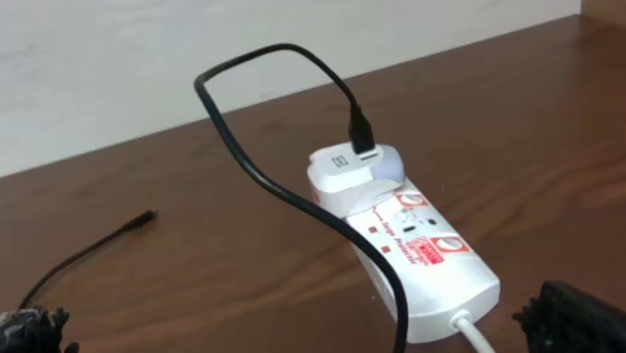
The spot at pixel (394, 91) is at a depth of 57.5 centimetres.
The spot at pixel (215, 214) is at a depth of 42.5 centimetres.
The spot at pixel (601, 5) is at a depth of 62.9 centimetres.
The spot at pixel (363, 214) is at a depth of 34.9 centimetres.
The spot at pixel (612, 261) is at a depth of 30.9 centimetres.
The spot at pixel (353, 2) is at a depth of 58.9 centimetres.
